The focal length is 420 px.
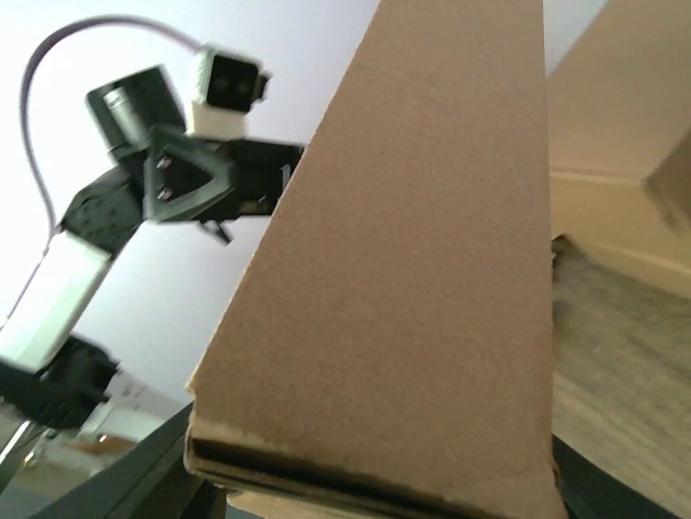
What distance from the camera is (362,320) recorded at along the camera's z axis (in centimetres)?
6.9

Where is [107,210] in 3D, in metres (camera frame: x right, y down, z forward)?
(-0.215, -0.045, 0.381)

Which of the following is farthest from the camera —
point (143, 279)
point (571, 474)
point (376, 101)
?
point (143, 279)

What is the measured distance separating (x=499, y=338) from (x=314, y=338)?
0.031 m

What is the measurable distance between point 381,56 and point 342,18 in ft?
2.416

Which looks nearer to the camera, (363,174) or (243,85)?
(363,174)

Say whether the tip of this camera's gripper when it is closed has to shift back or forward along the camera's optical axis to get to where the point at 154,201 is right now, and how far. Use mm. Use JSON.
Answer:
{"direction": "forward", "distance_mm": 197}

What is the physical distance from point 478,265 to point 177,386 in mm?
934

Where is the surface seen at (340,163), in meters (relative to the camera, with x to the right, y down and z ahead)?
(-0.001, -0.020, 0.088)

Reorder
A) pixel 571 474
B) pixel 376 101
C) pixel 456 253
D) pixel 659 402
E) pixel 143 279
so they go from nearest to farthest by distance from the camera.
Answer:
pixel 571 474 → pixel 456 253 → pixel 376 101 → pixel 659 402 → pixel 143 279

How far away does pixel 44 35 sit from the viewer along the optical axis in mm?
653

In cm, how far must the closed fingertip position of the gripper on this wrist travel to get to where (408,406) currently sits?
3.7

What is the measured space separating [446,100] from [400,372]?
0.070 m

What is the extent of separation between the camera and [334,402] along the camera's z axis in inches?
2.39

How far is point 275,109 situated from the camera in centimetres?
76.7

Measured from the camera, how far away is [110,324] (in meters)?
0.817

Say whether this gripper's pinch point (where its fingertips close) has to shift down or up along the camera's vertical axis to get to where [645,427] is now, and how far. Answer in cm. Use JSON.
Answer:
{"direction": "down", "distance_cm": 10.7}

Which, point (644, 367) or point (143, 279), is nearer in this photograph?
point (644, 367)

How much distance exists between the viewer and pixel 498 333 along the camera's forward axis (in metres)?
0.070

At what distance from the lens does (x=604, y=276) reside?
1.513 feet

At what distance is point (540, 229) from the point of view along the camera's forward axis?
8.3cm

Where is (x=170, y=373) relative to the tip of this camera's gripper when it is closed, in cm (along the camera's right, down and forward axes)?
(-36.4, 20.4, 78.2)

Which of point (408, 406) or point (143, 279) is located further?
point (143, 279)

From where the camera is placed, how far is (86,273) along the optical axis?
0.416 metres

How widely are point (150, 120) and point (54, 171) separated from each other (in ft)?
1.604

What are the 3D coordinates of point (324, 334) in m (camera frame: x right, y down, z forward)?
(-0.003, 0.012, 0.067)

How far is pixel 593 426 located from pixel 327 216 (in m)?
0.415
